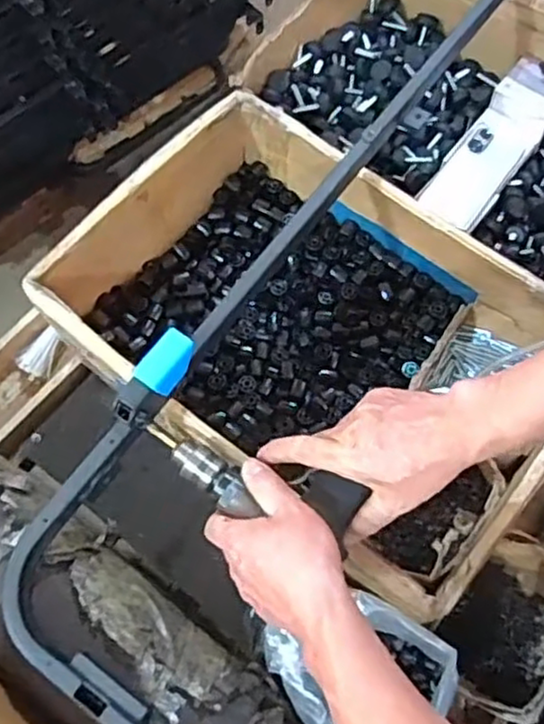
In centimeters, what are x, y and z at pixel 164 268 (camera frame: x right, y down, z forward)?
(-13.0, -11.5, 86.7)

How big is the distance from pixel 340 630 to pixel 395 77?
28.98 inches

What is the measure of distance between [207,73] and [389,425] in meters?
1.415

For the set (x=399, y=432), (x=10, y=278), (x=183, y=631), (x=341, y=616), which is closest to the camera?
(x=341, y=616)

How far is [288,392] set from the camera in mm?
832

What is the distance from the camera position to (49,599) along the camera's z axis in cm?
59.9

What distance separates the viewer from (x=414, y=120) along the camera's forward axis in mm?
736

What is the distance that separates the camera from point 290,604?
50.9 centimetres

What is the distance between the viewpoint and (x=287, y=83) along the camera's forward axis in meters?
0.938

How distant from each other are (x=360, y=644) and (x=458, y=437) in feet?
0.560

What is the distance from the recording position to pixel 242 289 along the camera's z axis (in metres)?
0.708

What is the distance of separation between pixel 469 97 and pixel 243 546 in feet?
2.334

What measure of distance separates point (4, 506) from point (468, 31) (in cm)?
70.9

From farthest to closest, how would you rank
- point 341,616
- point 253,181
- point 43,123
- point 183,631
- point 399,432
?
point 43,123, point 253,181, point 183,631, point 399,432, point 341,616

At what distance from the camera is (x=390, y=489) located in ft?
1.854

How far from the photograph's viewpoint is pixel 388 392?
58.7 cm

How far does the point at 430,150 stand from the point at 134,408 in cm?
56.1

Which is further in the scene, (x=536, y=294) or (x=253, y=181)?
(x=253, y=181)

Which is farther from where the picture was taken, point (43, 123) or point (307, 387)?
point (43, 123)

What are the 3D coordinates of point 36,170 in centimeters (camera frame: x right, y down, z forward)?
(-54.5, -44.9, 167.8)

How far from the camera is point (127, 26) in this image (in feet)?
5.663

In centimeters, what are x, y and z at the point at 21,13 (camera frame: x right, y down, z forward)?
(-46.5, -65.1, 133.8)

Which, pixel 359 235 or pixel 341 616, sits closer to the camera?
pixel 341 616
